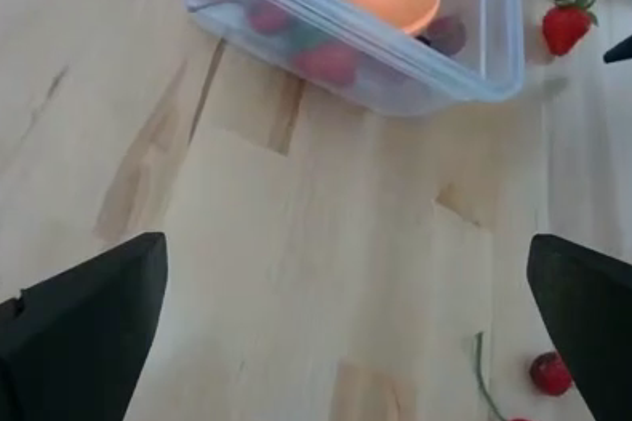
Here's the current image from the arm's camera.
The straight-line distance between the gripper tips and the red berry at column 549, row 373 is 21 cm.
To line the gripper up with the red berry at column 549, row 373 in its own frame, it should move 11 cm right and 13 cm down.
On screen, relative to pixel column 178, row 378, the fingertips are higher.
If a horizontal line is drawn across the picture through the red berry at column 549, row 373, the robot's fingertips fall above it.
